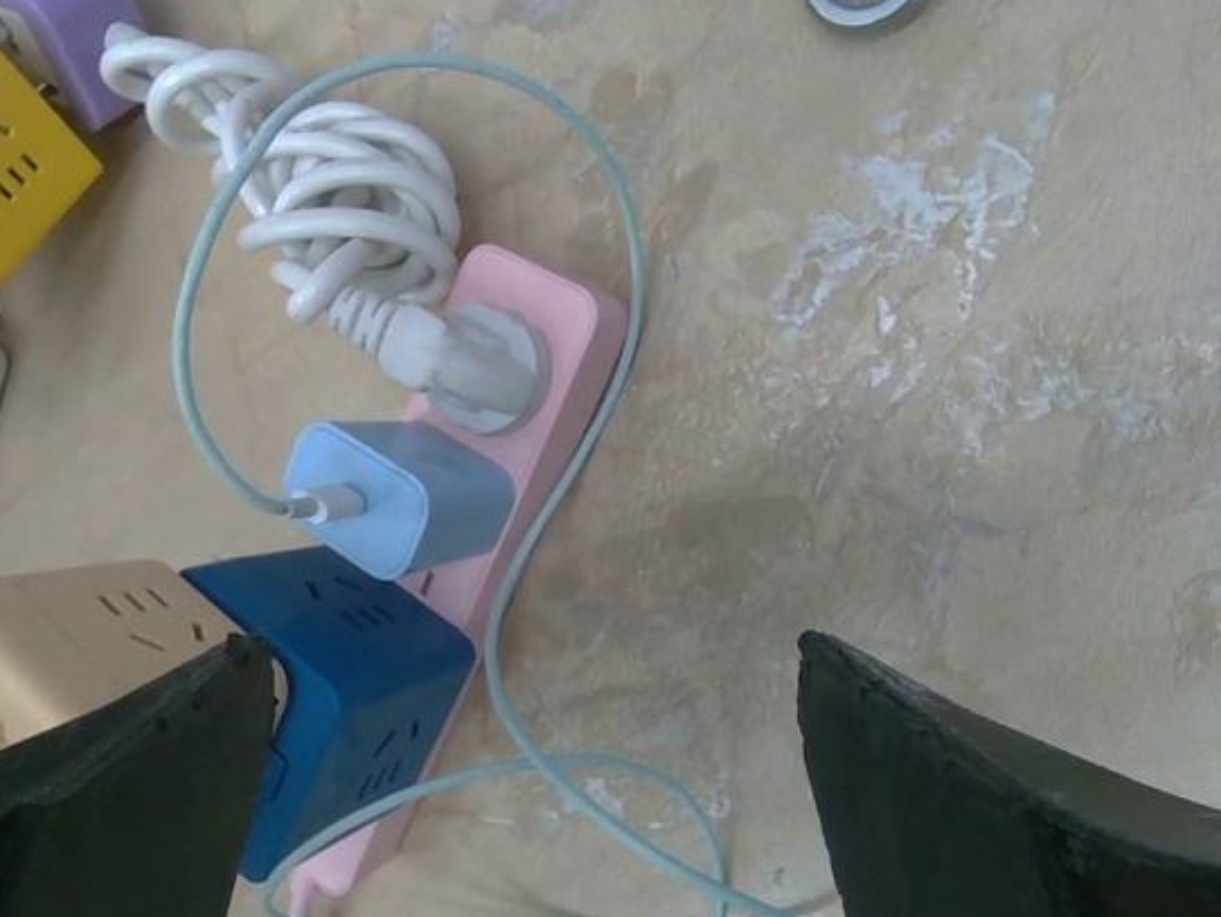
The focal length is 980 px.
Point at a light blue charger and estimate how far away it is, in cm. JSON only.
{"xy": [393, 501], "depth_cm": 22.9}
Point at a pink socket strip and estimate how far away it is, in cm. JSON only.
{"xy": [564, 370], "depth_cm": 25.3}
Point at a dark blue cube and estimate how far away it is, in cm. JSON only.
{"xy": [345, 670], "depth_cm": 23.0}
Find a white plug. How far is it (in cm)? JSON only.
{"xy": [471, 359], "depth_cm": 23.9}
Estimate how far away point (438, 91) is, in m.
0.296
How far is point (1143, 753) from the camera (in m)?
0.222
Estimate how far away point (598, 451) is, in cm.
28.1
